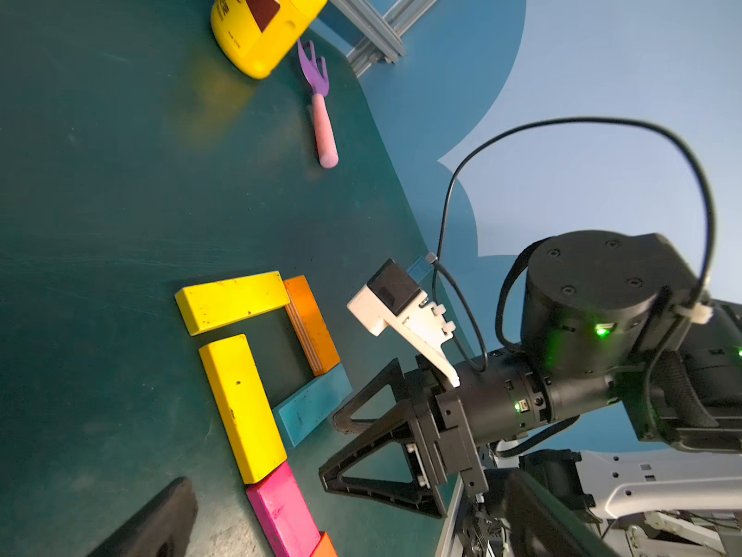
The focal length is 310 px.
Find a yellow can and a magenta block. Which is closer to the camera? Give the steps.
Yellow can: pixel (258, 28), depth ≈ 28.4 cm
Magenta block: pixel (277, 497), depth ≈ 20.4 cm
Compare the depths: 20.4 < 28.4
Closer to the camera: magenta block
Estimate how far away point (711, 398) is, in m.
0.164
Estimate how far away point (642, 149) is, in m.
0.494
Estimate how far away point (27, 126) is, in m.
0.169
